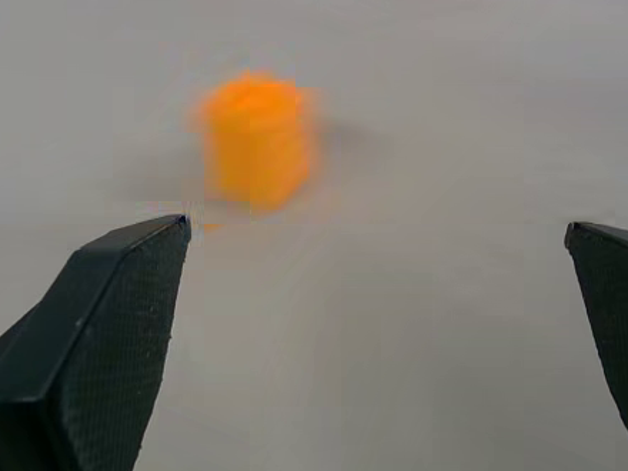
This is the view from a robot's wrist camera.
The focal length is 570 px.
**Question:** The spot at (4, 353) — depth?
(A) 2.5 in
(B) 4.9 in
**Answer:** (A)

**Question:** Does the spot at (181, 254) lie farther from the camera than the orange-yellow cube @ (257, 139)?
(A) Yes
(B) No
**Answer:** (B)

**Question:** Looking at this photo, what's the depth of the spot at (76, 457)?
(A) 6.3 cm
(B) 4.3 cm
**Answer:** (A)

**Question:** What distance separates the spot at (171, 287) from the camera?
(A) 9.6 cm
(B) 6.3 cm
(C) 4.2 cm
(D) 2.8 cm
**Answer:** (A)

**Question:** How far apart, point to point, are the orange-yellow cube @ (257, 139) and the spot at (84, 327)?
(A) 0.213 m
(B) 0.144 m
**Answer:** (B)

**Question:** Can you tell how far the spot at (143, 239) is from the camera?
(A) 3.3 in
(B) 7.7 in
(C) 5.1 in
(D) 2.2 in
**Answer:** (A)

